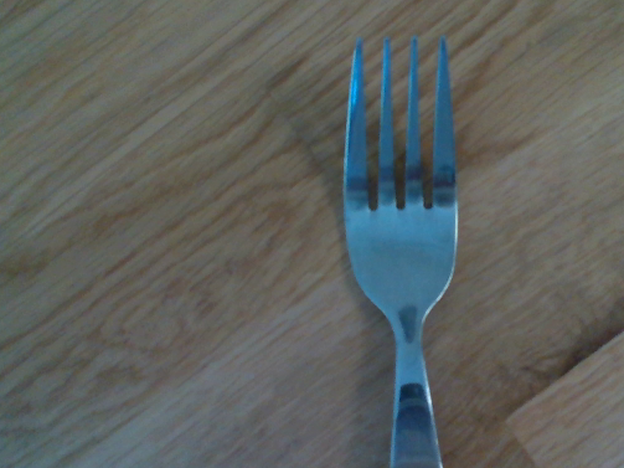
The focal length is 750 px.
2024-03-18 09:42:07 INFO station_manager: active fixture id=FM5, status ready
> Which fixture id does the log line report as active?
FM5
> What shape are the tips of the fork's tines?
Narrow and tapered
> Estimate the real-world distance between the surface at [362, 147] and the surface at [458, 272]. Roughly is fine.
around 38 mm
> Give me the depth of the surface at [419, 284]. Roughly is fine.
around 175 mm
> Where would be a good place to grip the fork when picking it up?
By the handle, away from the tines
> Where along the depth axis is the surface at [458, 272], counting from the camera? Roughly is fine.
around 178 mm
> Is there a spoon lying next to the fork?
No, there is no spoon in view.
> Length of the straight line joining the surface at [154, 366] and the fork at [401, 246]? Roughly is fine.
around 64 mm
